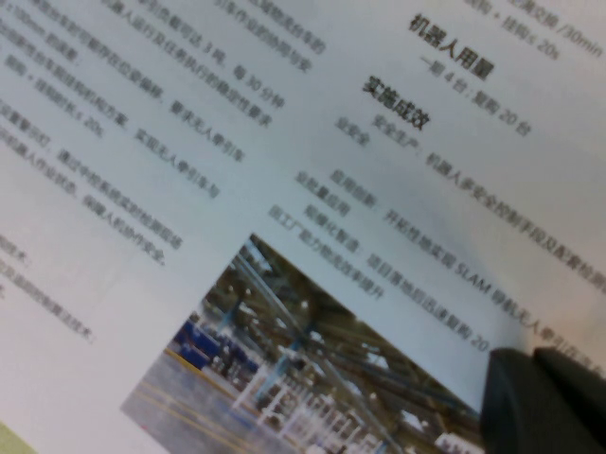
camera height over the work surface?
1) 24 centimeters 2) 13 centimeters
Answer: 2
